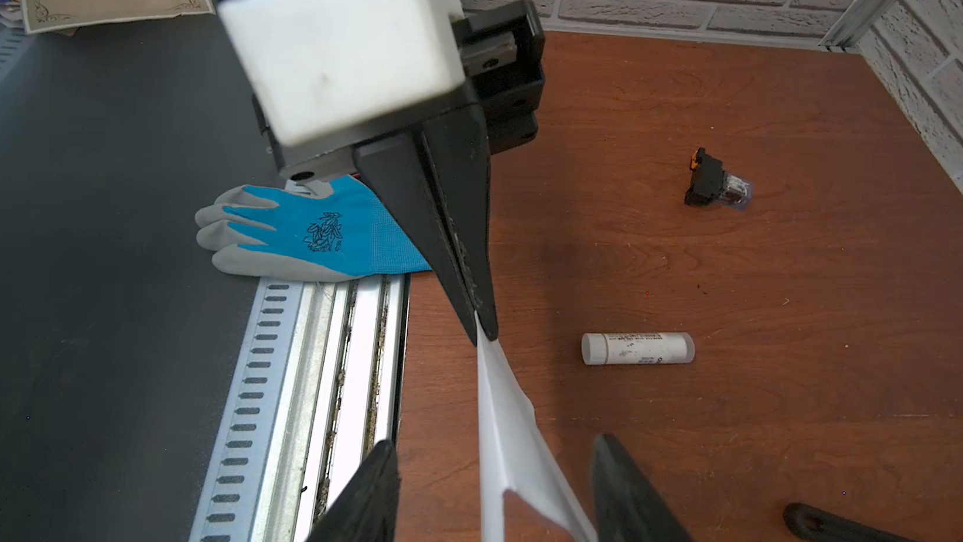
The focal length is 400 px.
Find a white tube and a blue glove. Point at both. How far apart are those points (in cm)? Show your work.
White tube: pixel (637, 348), depth ≈ 34.9 cm
Blue glove: pixel (314, 235), depth ≈ 37.5 cm
Gap in the image plane ≈ 31.0 cm
Depth gap = 37.5 − 34.9 = 2.6 cm
Distance = √(gap in the image plane² + depth gap²) = √(31.0² + 2.6²) = 31.1 cm
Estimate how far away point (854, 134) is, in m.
0.556
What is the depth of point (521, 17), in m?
0.133
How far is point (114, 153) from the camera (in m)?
0.419
